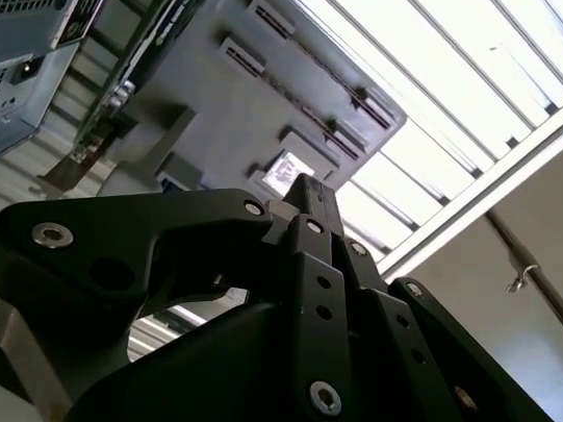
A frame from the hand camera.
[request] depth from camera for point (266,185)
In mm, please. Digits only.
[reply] 381
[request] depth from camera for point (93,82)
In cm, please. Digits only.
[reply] 35.5
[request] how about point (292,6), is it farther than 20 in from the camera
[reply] no
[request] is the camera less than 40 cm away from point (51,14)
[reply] yes
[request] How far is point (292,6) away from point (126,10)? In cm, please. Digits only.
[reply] 13.1
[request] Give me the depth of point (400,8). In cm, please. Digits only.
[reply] 31.3
